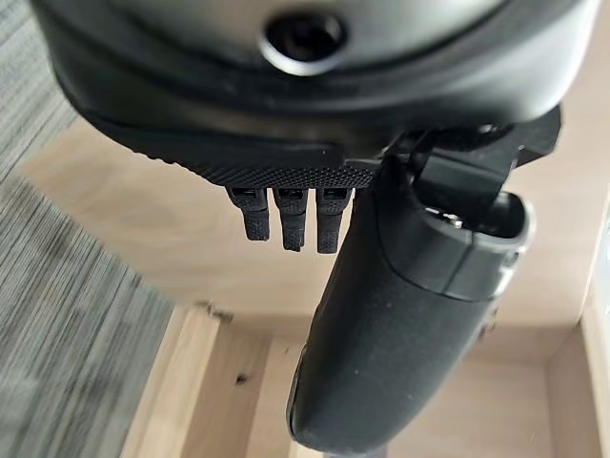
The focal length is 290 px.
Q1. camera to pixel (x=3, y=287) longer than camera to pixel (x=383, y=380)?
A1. yes

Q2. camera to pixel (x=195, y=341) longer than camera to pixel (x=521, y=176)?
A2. yes

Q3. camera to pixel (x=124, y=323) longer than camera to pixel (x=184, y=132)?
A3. yes

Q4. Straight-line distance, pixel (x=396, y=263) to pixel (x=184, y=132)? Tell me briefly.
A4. I get 47 millimeters.

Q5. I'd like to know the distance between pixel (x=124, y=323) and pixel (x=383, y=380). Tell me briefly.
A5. About 713 millimeters, straight-line.

